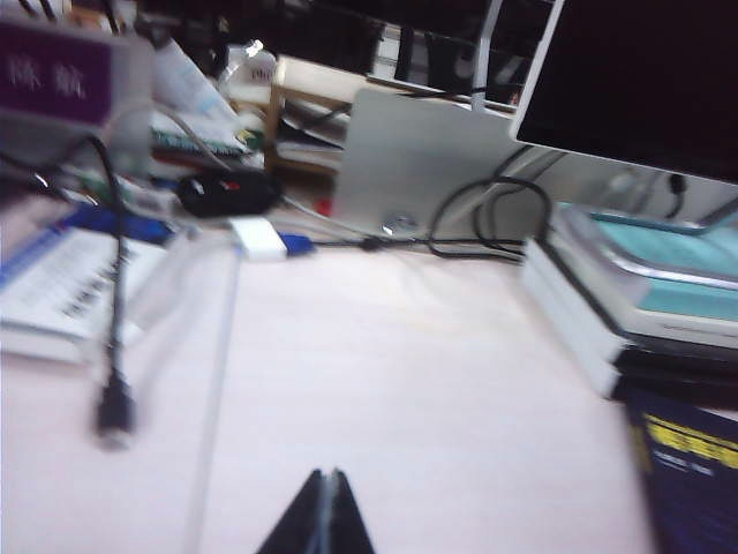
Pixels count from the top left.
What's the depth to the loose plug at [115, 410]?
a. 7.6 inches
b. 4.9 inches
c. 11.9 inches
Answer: c
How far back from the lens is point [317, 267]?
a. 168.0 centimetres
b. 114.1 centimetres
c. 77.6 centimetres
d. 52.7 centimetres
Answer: d
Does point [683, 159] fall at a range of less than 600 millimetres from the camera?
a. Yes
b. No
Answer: a
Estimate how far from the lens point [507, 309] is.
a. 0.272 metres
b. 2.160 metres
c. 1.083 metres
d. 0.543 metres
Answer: d
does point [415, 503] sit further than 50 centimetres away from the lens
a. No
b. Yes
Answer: a
